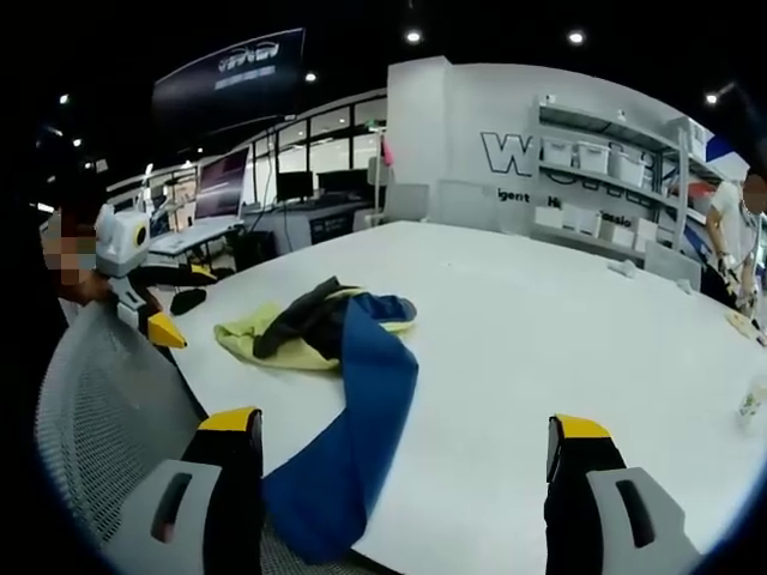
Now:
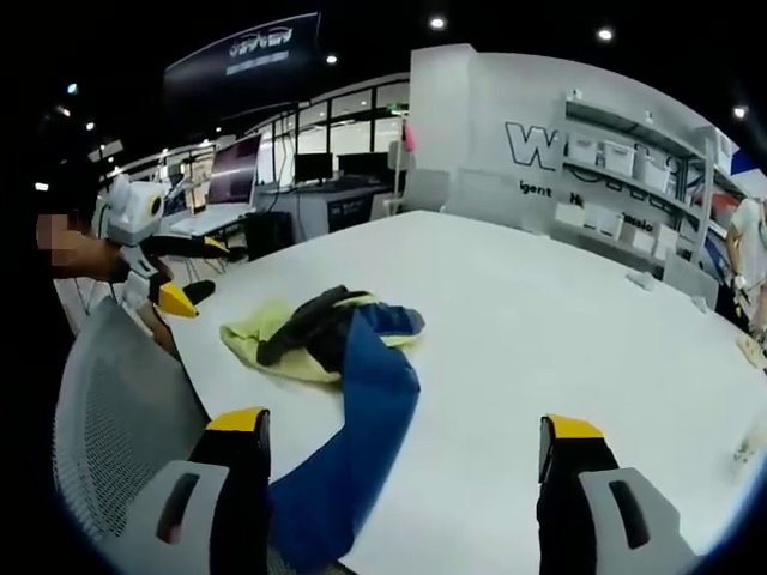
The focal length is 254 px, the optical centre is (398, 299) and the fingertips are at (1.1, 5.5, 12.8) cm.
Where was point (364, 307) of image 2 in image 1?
[358, 296]
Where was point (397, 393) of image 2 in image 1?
[396, 373]
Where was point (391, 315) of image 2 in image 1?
[384, 304]
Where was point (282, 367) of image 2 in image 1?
[279, 358]
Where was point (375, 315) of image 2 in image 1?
[369, 304]
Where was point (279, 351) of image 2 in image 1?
[276, 343]
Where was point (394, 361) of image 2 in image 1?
[392, 344]
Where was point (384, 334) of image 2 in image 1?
[379, 321]
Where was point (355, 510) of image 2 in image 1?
[364, 493]
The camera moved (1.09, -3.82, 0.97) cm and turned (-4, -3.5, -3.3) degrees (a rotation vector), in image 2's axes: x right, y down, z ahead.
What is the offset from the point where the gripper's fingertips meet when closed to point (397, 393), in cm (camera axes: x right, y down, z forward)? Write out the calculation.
In image 1: (396, 373)
Lens distortion: small
Corrected for the turn = (396, 373) rotated by (4, 3.5, 3.3) degrees = (408, 354)
Parallax in y = 354 - 393 = -39 px
Pixels from centre = 354 - 299 = 55 px
Depth = (focal length * move down - pixels from centre * move ahead) / parallax = (254 * (-3.82) - 55 * 0.97) / (-39) = (-970.28 - 53.35) / (-39) = -1023.63 / (-39) = 26.2 cm
Right of the camera ≈ -0.1 cm
Down from the camera ≈ 10.2 cm
From the fingertips = (right, down, depth) - fingertips = (-0.1, 10.2, 26.2) - (1.1, 5.5, 12.8) = (-1.2, 4.7, 13.4) cm
Between the fingers? no
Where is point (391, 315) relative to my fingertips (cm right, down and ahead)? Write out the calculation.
In image 1: (384, 304)
Lens distortion: small
Corrected for the turn = (384, 304) rotated by (4, 3.5, 3.3) degrees = (400, 286)
Parallax in y = 286 - 315 = -29 px
Pixels from centre = 286 - 299 = -13 px
Depth = (focal length * move down - pixels from centre * move ahead) / parallax = (254 * (-3.82) - (-13) * 0.97) / (-29) = (-970.28 - (-12.61)) / (-29) = -957.67 / (-29) = 33.0 cm
Right of the camera = (x - centre x) * depth / focal length = (391 - 398) * 33.0 / 254 = -0.9 cm
Down from the camera = (y - centre y) * depth / focal length = (315 - 299) * 33.0 / 254 = 2.1 cm
From the fingertips = (right, down, depth) - fingertips = (-0.9, 2.1, 33.0) - (1.1, 5.5, 12.8) = (-2.0, -3.4, 20.2) cm
Between the fingers? no
